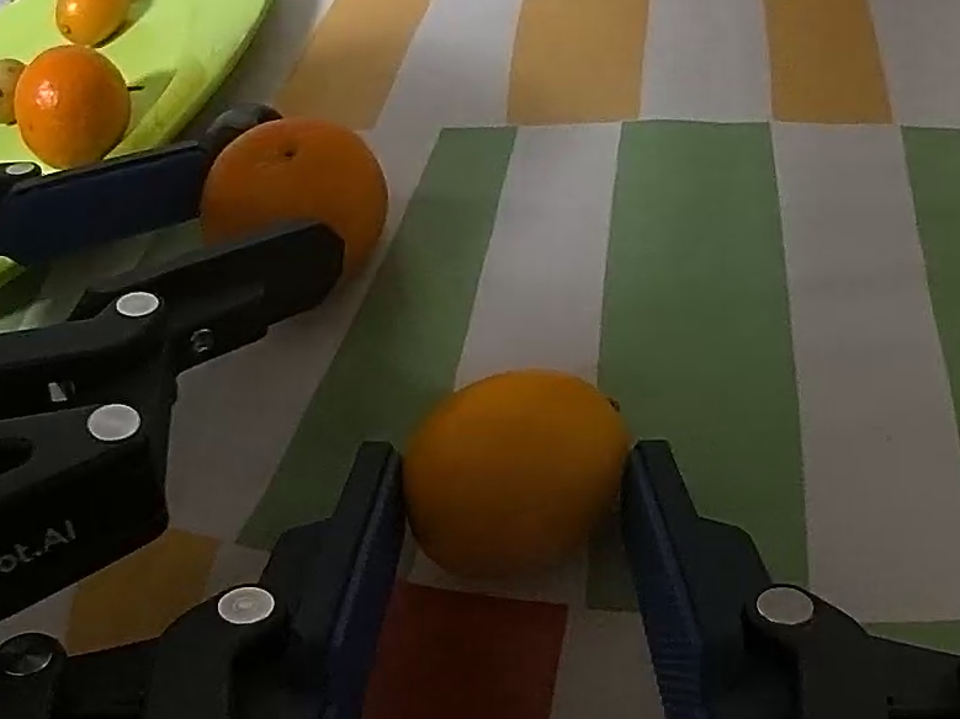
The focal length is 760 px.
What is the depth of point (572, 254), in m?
0.163
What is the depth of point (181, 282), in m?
0.120
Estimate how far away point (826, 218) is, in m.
0.154
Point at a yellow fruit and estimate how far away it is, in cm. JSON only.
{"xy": [512, 469], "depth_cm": 10.7}
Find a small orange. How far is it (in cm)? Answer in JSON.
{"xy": [73, 102], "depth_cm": 19.4}
